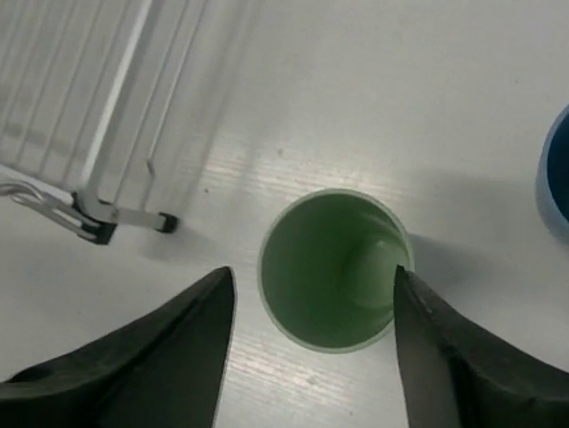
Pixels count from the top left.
Q: Between the spot at (9,319) and the pale green plastic tumbler at (333,271), which is further from where the shot was taken?
A: Farther: the spot at (9,319)
Q: Between the spot at (437,186) and the spot at (78,87), which is further from where the shot was taken?
A: Farther: the spot at (78,87)
Q: Between the spot at (209,86) and the spot at (425,164), which is further from where the shot was taken?
A: Farther: the spot at (209,86)
Q: Is the camera more than 780 millimetres away from the spot at (218,237)? Yes or no?
A: no
Q: What's the z-distance of the spot at (221,422) from the camera?
A: It's 367 millimetres away.
Q: Kindly provide the distance between the pale green plastic tumbler at (333,271) and the spot at (425,164).
A: Just about 94 millimetres.
Q: what is distance between the spot at (437,186) and the spot at (9,319)
A: I'd say 358 millimetres.
Q: In three-dimensional space, how far apart are the spot at (221,422) and the spot at (78,87)?
A: Best guess: 292 millimetres.
